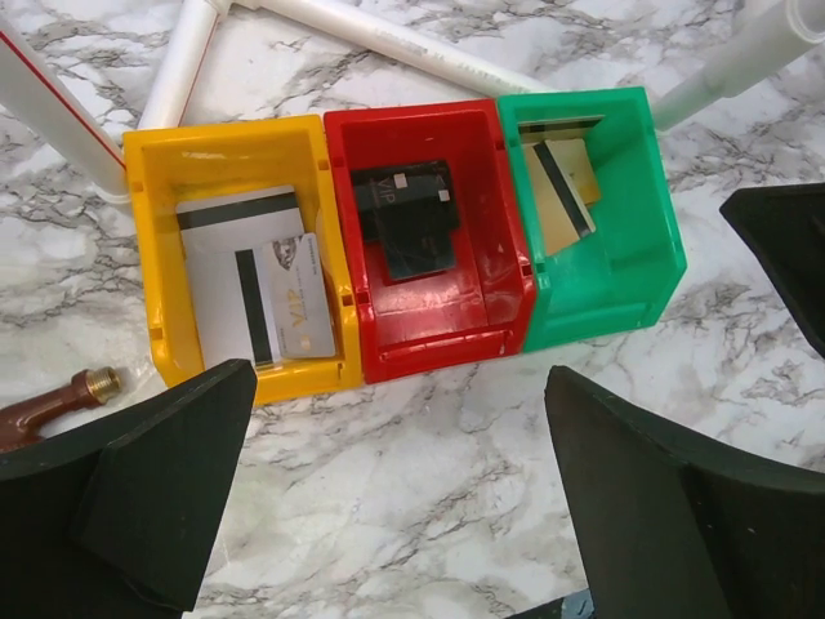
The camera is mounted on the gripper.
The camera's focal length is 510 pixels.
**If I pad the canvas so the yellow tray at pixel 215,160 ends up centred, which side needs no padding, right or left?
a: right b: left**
a

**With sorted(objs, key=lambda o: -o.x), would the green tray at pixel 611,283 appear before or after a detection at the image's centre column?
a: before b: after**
a

